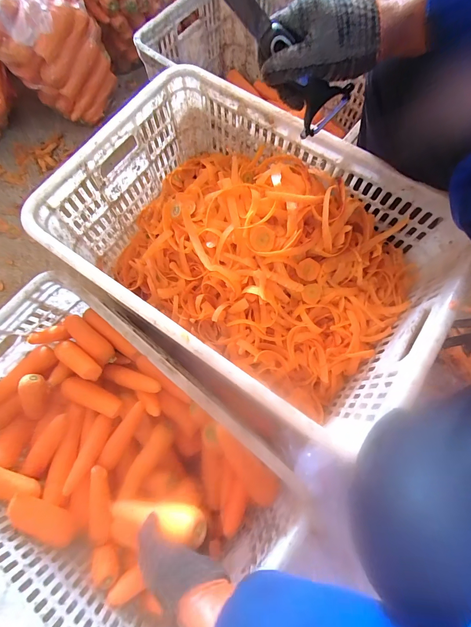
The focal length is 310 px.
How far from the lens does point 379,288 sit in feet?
1.99

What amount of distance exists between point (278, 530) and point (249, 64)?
3.721ft

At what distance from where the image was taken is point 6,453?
555 mm

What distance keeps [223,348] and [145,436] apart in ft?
0.70

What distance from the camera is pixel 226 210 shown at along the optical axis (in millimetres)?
592

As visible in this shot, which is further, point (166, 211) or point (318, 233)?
point (166, 211)

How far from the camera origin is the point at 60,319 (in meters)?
0.59

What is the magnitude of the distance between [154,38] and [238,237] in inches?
21.25

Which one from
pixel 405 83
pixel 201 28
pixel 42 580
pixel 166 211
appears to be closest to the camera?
pixel 405 83

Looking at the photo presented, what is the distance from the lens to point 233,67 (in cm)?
91.8

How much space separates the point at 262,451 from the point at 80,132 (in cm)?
101.6

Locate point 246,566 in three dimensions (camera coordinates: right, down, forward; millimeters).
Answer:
(15, 351, 465)

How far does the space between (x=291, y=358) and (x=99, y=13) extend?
1.02 m

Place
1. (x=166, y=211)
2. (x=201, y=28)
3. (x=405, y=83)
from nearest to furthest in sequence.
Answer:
(x=405, y=83) → (x=166, y=211) → (x=201, y=28)

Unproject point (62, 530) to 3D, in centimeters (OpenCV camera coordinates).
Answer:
(-28.9, 36.1, 54.8)

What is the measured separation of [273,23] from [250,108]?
0.25 metres

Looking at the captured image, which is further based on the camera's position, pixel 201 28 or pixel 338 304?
pixel 201 28

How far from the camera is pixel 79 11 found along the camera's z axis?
71.1 centimetres

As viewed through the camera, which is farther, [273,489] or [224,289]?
[224,289]

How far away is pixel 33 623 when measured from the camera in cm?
41.5

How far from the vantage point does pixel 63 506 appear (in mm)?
548

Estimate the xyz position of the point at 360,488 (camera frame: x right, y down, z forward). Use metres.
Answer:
(0.114, 0.158, 0.300)

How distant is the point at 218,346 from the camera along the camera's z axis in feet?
2.02
